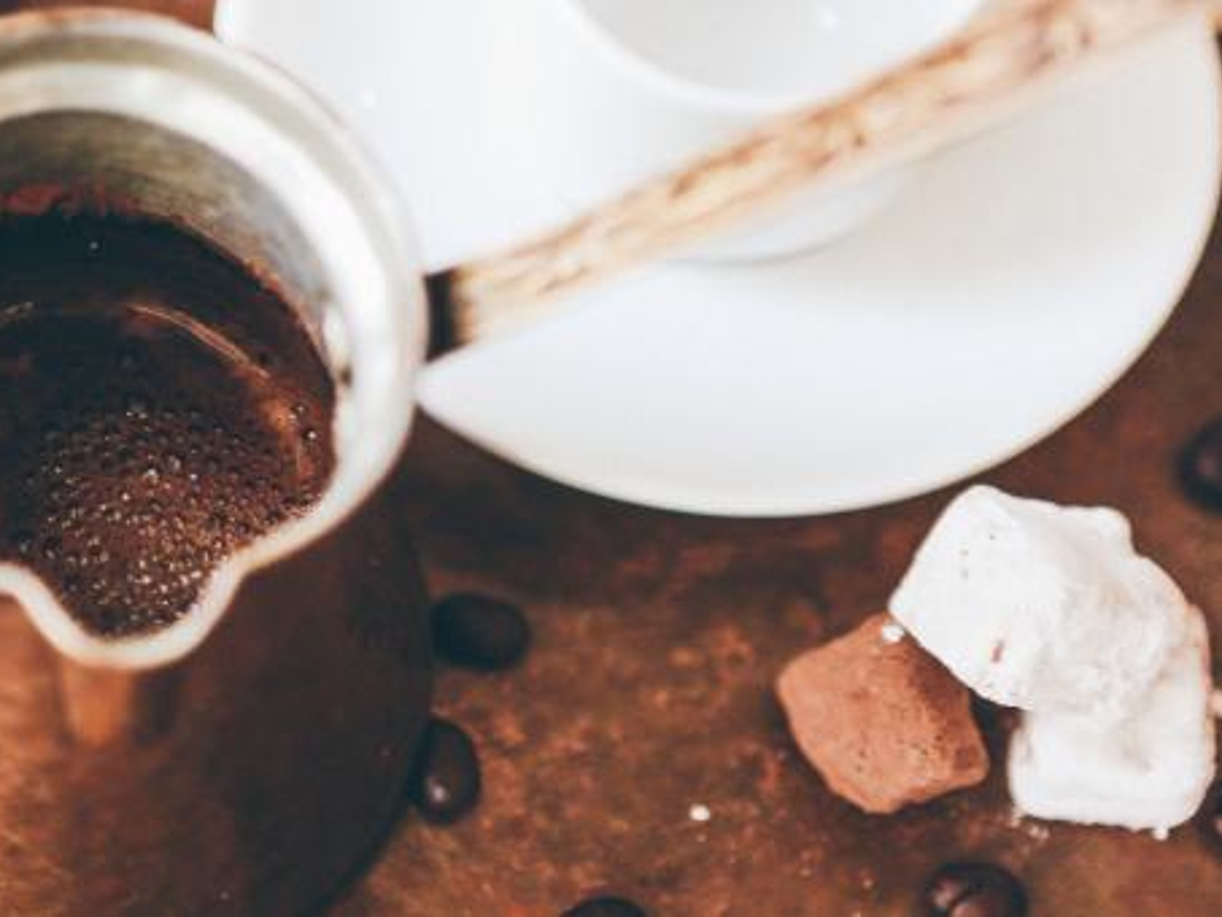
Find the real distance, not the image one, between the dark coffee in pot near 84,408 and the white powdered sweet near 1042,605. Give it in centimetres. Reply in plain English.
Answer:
About 10 centimeters, straight-line.
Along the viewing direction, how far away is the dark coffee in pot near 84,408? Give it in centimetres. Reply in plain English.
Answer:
31 centimeters, roughly.
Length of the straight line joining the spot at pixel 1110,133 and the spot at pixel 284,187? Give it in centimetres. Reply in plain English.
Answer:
Roughly 13 centimeters.
